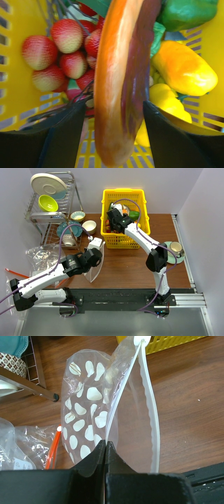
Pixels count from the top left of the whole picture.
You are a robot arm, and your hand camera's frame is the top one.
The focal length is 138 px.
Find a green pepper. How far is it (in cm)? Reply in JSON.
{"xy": [185, 12], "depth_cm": 20.1}
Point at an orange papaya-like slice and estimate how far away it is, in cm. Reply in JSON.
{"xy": [119, 70], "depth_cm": 10.7}
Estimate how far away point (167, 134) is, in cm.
8.0
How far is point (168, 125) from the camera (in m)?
0.079
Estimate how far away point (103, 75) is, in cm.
10.8
